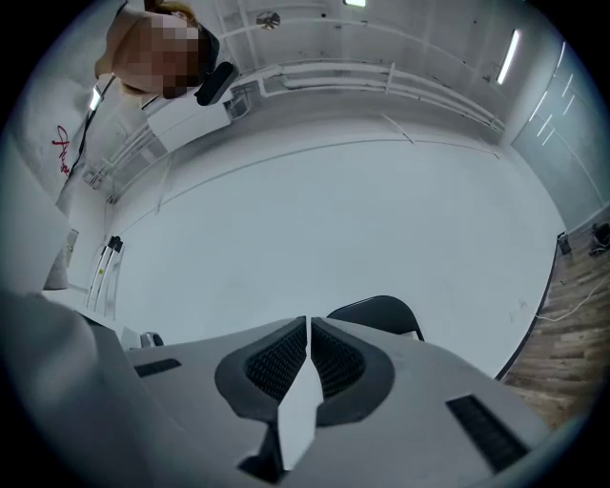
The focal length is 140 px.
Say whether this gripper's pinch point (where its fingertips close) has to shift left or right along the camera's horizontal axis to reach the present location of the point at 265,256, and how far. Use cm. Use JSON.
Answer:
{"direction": "left", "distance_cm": 20.4}

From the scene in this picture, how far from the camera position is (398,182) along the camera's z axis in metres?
0.82

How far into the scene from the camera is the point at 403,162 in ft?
2.96

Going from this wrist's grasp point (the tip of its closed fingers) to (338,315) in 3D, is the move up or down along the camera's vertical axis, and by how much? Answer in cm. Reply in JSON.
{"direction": "down", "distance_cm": 23.1}

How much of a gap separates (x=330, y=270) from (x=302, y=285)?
0.14 m

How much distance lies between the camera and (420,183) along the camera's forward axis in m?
0.81

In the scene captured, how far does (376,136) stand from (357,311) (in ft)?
4.75

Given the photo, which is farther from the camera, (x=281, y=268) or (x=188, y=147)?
(x=188, y=147)

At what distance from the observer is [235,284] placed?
2.162 ft

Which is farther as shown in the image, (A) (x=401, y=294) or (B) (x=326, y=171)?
(B) (x=326, y=171)

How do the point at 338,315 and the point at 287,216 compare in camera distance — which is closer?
the point at 338,315

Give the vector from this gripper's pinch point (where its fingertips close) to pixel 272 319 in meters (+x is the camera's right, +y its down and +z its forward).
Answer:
(-0.150, 0.268, 0.479)

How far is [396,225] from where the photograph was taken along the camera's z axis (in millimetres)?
707

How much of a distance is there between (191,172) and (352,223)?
160.2 cm

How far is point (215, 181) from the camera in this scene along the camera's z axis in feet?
3.25

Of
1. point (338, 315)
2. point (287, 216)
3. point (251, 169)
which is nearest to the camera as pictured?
point (338, 315)

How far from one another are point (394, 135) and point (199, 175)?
6.208 feet

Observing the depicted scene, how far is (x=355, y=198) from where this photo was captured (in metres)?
0.79

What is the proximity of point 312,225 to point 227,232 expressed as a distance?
1.647 ft

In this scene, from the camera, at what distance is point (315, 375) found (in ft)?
1.65

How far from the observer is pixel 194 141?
1.39 meters

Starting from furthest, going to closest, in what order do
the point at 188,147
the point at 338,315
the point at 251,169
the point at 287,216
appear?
the point at 188,147 → the point at 251,169 → the point at 287,216 → the point at 338,315

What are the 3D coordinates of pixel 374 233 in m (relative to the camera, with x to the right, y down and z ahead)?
(0.344, -0.069, 0.699)

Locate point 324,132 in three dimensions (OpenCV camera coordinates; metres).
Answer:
(0.161, -1.093, 1.138)

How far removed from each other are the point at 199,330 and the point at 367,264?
915 millimetres

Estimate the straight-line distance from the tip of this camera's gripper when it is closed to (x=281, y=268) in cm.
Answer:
57.9

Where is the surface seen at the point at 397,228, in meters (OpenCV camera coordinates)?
(0.490, -0.104, 0.699)
